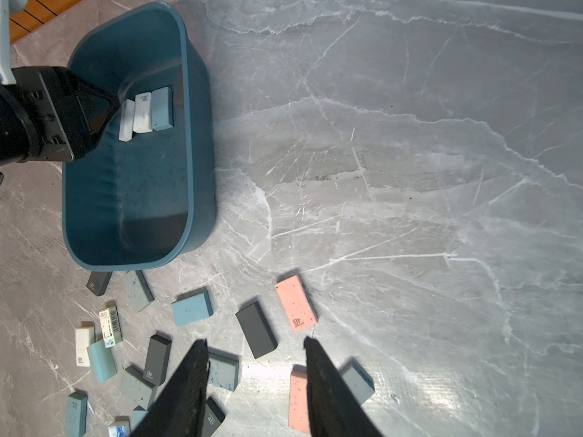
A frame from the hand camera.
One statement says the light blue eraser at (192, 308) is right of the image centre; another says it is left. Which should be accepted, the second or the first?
the second
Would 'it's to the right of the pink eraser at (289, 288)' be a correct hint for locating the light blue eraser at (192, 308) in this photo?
no
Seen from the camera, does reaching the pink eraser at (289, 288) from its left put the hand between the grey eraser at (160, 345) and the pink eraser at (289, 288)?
yes
